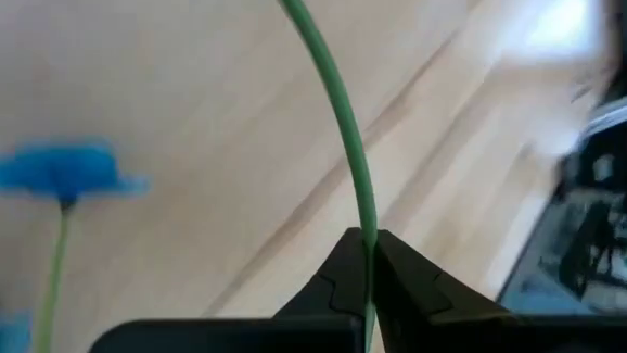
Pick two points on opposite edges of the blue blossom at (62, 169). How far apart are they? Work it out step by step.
Physical span: about 1.9 cm
Opposite edges: (62, 143), (64, 204)
Span in pixels = sqrt((64 - 62)^2 + (204 - 143)^2) = 61 px
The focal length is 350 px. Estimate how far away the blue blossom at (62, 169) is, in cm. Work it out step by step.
Distance from the camera = focal length * physical span / span in pixels = 350 * 1.9 / 61 = 10.9 cm
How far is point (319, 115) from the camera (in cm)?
16.7
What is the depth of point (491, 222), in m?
0.291
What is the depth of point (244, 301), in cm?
15.6
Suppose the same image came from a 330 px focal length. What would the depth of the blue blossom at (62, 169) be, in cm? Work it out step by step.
Distance from the camera = focal length * physical span / span in pixels = 330 * 1.9 / 61 = 10.3 cm
